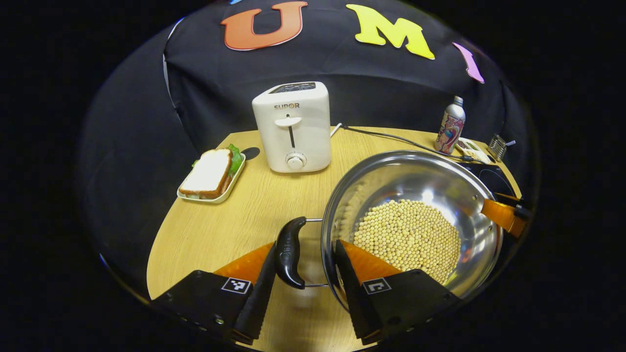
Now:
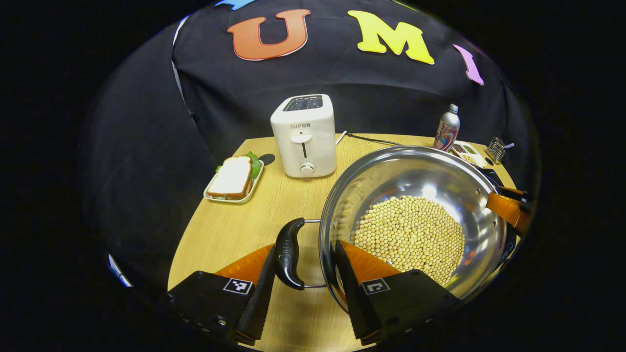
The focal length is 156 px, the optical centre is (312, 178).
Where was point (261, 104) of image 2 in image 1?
[249, 94]
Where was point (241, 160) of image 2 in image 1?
[220, 153]
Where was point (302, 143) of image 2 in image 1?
[289, 128]
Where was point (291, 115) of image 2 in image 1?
[277, 96]
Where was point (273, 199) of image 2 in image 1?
[254, 199]
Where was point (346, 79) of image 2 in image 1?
[342, 70]
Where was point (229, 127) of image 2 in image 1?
[214, 120]
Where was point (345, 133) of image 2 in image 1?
[340, 125]
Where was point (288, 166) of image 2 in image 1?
[272, 158]
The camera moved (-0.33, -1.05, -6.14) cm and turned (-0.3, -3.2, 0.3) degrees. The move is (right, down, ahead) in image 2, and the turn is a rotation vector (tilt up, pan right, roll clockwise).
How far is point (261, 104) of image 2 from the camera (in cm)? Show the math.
Same point in image 1: (249, 94)
Lens distortion: too large to triangulate
Depth by eye ≈ 52.3 cm
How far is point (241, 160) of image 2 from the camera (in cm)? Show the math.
Same point in image 1: (220, 153)
Lens distortion: too large to triangulate
Depth by eye ≈ 36.4 cm
